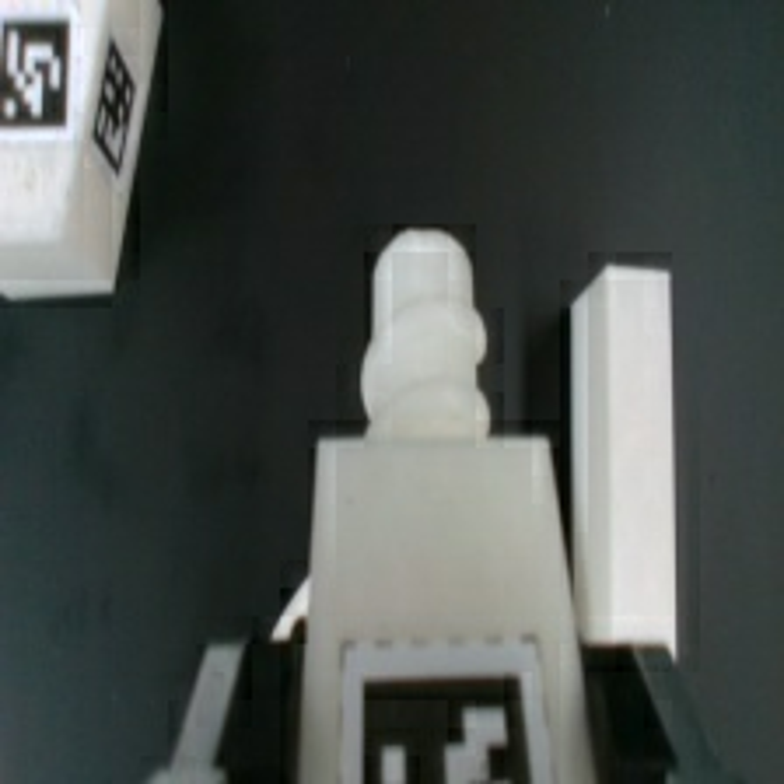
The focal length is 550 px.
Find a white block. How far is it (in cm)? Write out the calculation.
Position in the image: (621, 341)
Opposite edges: (577, 461), (675, 459)
Size in the image = sqrt((675 - 577)**2 + (461 - 459)**2) = 98 px
Physical size ~ 3.0 cm
Distance from the camera = focal length * physical size / size in the image = 550 * 3.0 / 98 = 16.8 cm
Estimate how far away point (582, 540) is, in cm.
18.8
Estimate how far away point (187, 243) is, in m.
0.20
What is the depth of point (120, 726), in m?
0.18
